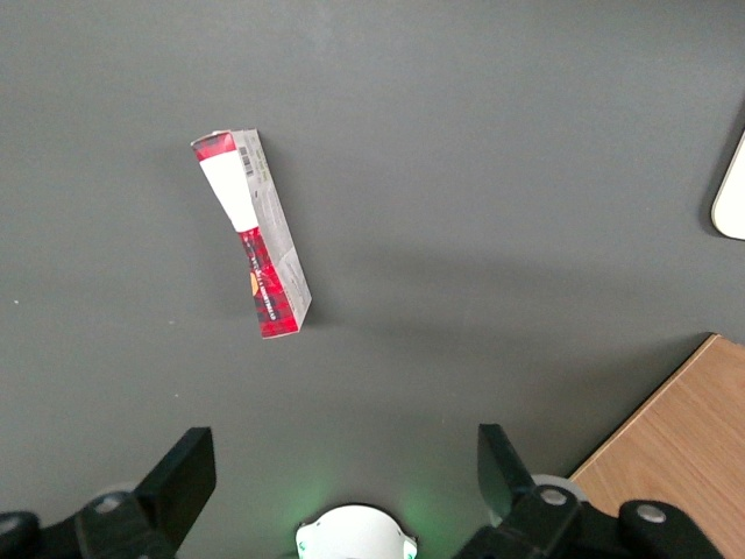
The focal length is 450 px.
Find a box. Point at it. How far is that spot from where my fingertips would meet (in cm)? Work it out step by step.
Where the fingertips would meet: at (342, 430), depth ~ 16.3 cm
Box: at (231, 156), depth ~ 42.2 cm
Ahead = object depth - fingertip depth = 42.2 - 16.3 = 25.9 cm
Right of the fingertips ~ -12.3 cm
Down from the fingertips ~ -17.3 cm
Straight-line distance = sqrt(ahead**2 + right**2 + down**2) = sqrt(25.9**2 + (-12.3)**2 + (-17.3)**2) = 33.5 cm
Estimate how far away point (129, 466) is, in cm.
67.7
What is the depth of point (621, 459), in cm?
57.5
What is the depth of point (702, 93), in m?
0.478
